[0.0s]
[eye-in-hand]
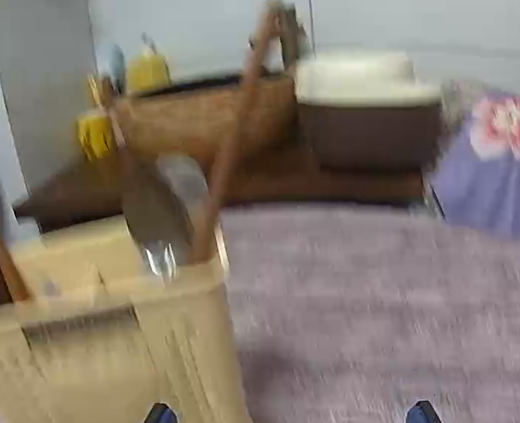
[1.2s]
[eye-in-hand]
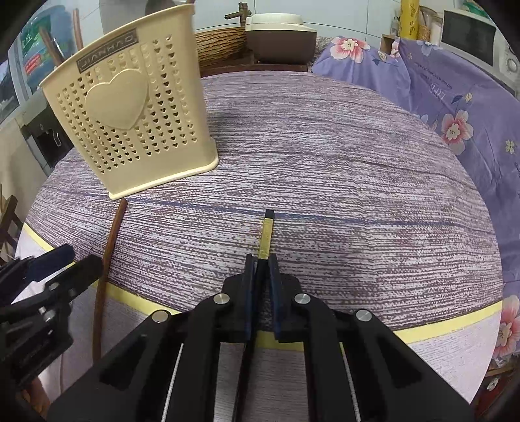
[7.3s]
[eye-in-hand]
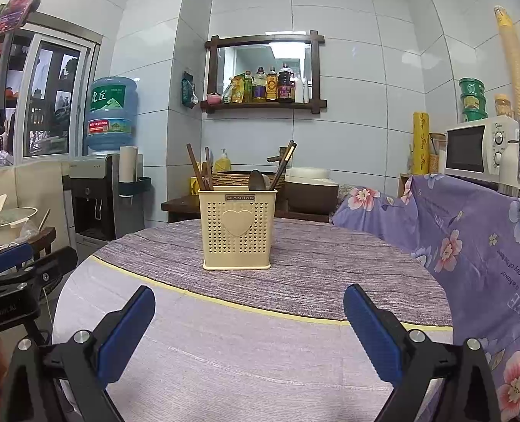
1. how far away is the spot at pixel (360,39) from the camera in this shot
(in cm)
113.2 cm.
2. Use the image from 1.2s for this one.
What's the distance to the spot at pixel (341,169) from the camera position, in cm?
That's 18.0 cm.
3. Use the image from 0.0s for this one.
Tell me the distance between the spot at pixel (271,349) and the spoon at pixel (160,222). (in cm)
About 18.1 cm apart.
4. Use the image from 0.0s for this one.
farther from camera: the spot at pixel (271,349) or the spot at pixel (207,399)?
Farther: the spot at pixel (271,349)
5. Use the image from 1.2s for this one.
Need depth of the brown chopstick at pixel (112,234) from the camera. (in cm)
Looks like 14.4 cm.
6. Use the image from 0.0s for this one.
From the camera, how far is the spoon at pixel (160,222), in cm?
Close to 22.4 cm.
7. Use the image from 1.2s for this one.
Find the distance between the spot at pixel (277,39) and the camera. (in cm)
Looks like 43.4 cm.
